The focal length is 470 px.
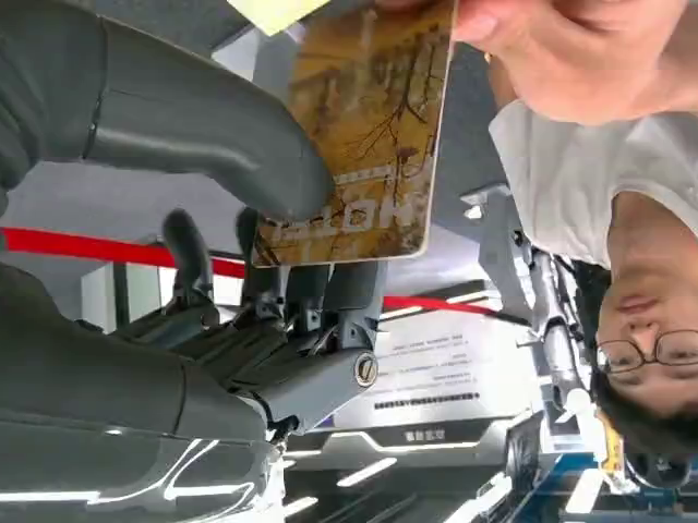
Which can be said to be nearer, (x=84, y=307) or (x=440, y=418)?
(x=84, y=307)

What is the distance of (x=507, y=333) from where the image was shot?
7.182 meters

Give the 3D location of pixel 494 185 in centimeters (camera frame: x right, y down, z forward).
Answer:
(102.1, -53.3, 336.3)

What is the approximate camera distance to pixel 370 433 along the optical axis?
788.3 centimetres

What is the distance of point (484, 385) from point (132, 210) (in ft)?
19.570

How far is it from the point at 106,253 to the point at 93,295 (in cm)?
314.3

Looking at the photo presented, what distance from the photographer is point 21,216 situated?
2.533 meters

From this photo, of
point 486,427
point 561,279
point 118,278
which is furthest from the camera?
point 486,427

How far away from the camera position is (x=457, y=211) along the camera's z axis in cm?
377.4

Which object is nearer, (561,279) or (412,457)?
(561,279)

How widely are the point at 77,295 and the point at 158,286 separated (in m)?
1.221

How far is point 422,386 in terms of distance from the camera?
757.8cm

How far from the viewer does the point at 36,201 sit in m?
2.403

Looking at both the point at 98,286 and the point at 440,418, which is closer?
the point at 98,286

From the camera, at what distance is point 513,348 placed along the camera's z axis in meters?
7.129

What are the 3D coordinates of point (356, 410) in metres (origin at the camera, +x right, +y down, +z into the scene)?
(0.115, 2.546, 8.047)

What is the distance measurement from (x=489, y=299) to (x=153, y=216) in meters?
5.493

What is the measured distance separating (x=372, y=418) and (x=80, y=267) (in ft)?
18.537

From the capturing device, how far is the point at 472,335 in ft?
24.167

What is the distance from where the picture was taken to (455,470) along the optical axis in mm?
7165

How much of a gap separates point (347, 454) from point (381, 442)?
0.668 m

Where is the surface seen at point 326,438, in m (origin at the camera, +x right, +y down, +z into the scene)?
(-0.396, 3.099, 8.198)

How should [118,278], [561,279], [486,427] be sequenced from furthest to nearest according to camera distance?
1. [486,427]
2. [118,278]
3. [561,279]
